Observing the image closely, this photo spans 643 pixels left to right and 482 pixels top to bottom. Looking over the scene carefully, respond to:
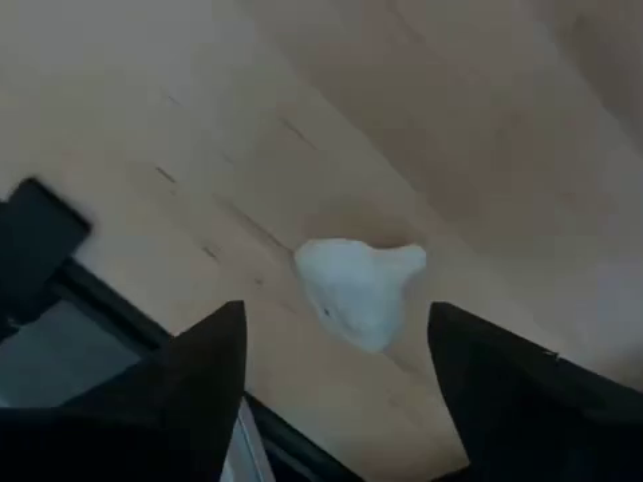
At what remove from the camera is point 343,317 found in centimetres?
12.5

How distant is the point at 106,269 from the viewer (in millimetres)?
152

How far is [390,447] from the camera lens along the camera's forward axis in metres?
0.18

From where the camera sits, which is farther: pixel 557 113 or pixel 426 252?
pixel 426 252

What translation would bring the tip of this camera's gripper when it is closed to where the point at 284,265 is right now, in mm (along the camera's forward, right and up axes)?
(31, -18, 11)

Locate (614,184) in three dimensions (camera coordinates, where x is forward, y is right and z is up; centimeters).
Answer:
(11.4, 7.5, 1.5)

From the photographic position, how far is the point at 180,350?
7.5 centimetres

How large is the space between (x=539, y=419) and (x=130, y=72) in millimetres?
122

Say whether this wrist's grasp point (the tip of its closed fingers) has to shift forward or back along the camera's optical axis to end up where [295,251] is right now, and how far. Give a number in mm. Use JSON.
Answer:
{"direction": "forward", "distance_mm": 28}

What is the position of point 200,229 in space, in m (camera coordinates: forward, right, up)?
(0.138, -0.039, 0.004)

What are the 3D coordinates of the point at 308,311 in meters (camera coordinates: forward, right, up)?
(0.148, -0.004, -0.024)

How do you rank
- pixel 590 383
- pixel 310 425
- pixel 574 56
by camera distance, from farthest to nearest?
pixel 310 425 → pixel 574 56 → pixel 590 383

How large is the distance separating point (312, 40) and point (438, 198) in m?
0.05

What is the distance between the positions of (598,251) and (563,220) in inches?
0.56

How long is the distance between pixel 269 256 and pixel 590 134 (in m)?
0.09

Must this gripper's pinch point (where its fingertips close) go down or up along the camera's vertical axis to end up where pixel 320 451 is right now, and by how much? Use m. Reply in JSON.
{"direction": "down", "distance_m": 0.071}

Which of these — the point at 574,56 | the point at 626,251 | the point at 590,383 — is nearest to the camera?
the point at 590,383

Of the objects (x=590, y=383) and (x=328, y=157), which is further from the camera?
(x=328, y=157)

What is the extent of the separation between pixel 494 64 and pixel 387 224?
1.92 inches

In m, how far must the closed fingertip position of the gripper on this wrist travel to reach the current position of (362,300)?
0.01

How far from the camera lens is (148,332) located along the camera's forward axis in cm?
16.4

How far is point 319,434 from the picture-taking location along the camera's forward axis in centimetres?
18.0

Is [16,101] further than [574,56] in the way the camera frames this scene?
Yes

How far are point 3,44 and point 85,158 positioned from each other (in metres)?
0.04

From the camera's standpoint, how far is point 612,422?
0.06 metres

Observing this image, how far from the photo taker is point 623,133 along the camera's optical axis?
0.355 feet

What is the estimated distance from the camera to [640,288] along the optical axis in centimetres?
12.8
